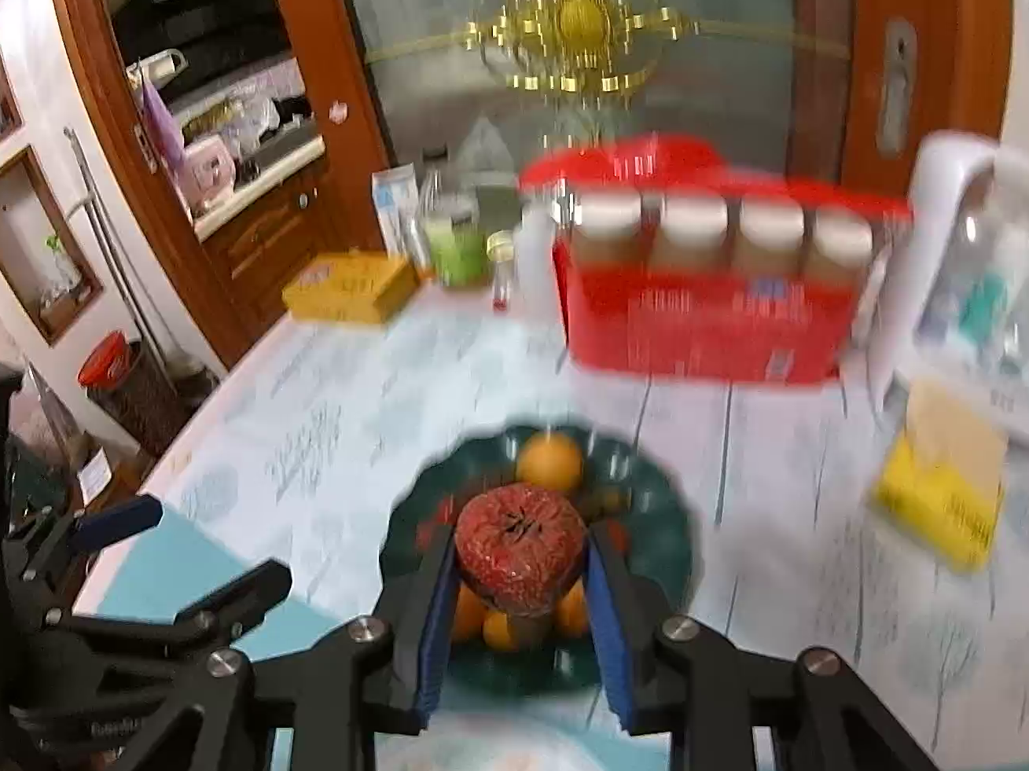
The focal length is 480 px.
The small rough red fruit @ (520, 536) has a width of 3 cm.
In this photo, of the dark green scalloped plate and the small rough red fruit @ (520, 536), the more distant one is the dark green scalloped plate.
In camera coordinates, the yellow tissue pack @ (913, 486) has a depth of 29 cm.
